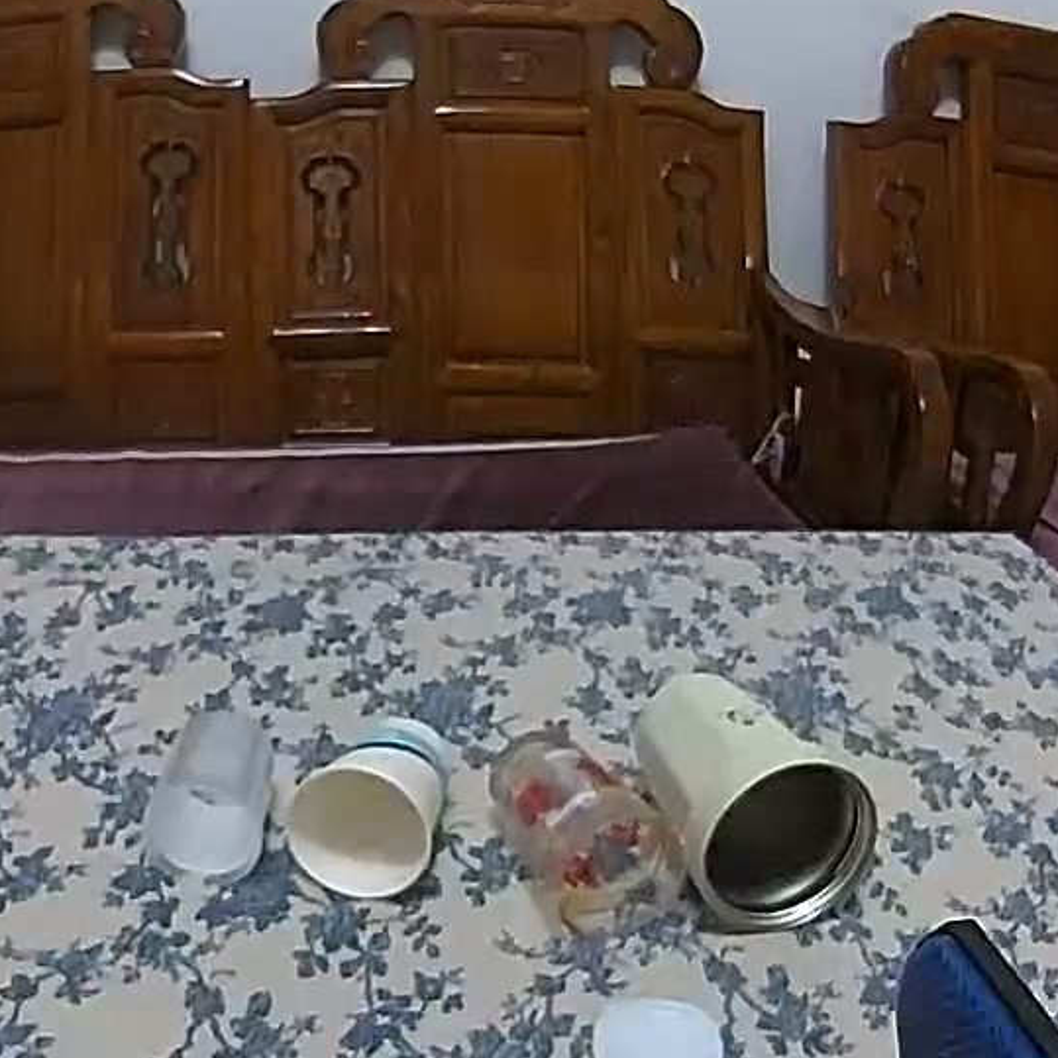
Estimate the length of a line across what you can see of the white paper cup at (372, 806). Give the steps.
True size ≈ 6.8 cm
Endpoints: (298, 786), (436, 824)
Apparent size = √((436 − 298)² + (824 − 786)²) = 143 px
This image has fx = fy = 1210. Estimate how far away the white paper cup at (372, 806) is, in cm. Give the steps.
Distance = focal length × true size ÷ apparent size = 1210 × 6.8 ÷ 143 = 57.5 cm
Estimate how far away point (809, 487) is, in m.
1.377
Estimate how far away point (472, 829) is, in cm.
62.8
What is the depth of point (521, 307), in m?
1.599
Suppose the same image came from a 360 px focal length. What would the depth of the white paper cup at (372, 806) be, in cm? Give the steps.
Distance = focal length × true size ÷ apparent size = 360 × 6.8 ÷ 143 = 17.1 cm
